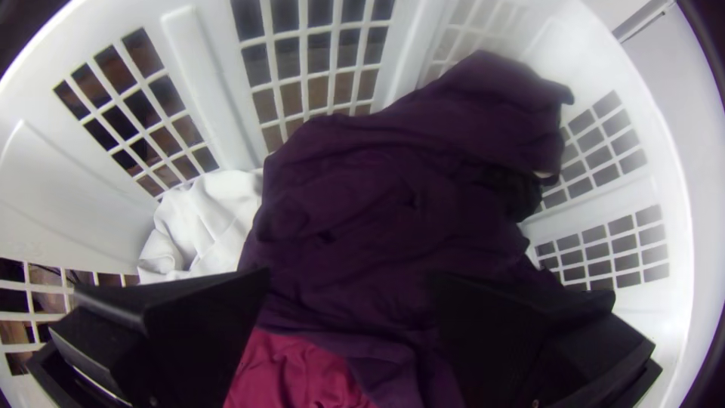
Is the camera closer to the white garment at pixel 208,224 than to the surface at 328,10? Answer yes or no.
no
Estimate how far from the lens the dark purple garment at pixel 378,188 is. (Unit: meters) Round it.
0.19 m
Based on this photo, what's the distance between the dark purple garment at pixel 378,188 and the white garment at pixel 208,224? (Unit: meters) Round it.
0.15 m
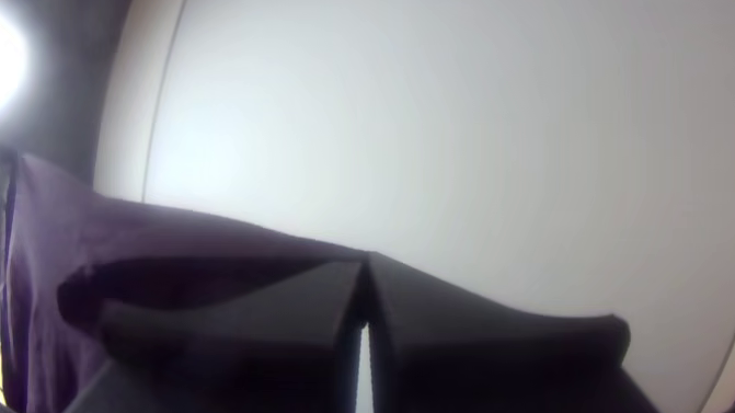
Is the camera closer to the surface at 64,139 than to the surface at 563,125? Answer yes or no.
no
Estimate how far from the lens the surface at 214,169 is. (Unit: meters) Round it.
1.06 m
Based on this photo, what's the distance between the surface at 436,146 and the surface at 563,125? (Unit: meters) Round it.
0.27 m
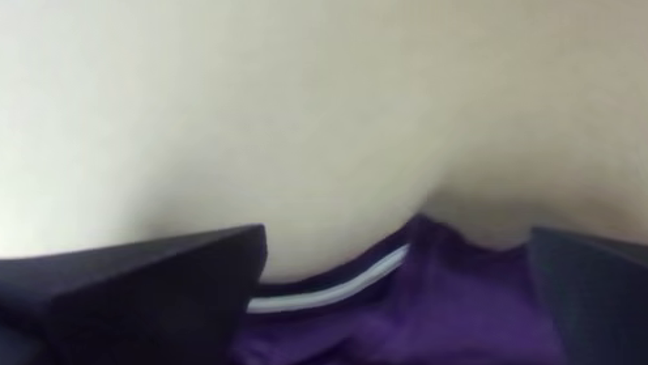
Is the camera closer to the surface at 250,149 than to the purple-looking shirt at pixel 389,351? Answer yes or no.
no
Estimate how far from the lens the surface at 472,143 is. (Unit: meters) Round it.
0.28 m
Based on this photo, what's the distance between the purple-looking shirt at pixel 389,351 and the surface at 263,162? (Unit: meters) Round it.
0.14 m
